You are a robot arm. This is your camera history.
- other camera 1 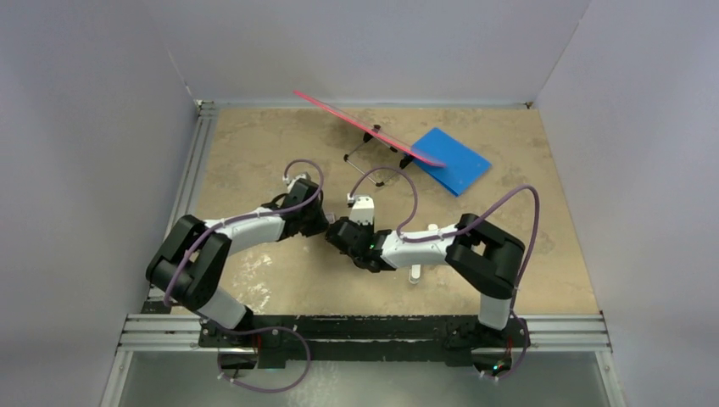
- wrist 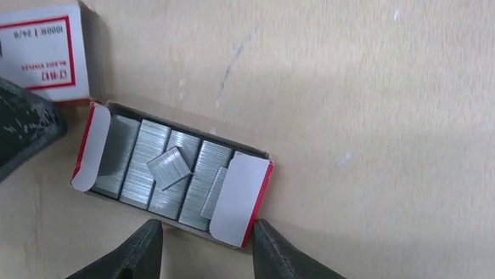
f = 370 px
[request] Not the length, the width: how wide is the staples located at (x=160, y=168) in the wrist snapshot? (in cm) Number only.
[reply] 1.3
